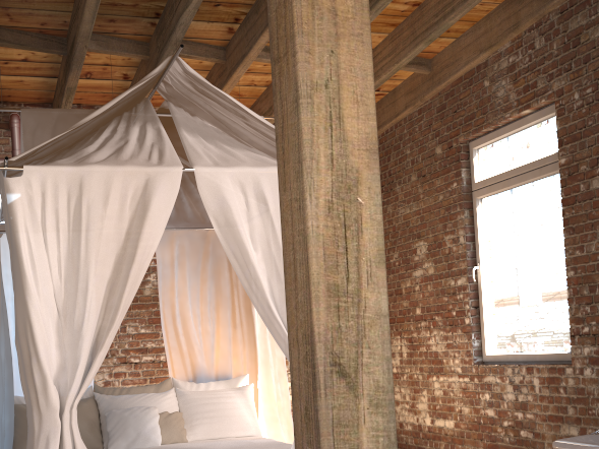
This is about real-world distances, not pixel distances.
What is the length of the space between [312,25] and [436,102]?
15.3 feet

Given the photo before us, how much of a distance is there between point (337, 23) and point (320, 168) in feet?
1.68

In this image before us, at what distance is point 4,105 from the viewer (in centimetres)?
792

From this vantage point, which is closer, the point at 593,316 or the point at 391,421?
the point at 391,421

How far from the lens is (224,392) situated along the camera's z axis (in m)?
6.66

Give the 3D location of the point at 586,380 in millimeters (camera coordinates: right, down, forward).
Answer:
(1881, 1016, 5740)

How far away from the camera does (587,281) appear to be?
5753 millimetres

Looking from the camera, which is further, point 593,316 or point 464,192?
point 464,192

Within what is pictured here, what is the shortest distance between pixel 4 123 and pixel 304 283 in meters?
5.52

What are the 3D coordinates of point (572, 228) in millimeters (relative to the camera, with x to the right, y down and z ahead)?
(1802, 23, 5916)

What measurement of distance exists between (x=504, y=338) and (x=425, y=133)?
2.03 meters

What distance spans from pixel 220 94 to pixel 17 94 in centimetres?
347

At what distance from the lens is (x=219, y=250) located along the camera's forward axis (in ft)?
23.0

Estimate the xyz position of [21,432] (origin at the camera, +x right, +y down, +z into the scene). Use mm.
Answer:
(-1891, 1417, 6064)

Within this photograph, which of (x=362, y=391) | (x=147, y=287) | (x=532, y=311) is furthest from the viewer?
(x=147, y=287)

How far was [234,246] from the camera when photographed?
4752mm

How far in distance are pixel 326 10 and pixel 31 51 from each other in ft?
14.0

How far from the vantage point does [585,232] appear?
19.0 ft

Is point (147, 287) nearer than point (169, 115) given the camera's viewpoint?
No

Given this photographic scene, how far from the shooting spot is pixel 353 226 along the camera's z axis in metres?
3.12

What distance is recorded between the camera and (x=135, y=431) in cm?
612

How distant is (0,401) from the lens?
5.69 meters

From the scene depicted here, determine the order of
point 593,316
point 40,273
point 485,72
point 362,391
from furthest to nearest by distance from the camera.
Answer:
point 485,72
point 593,316
point 40,273
point 362,391
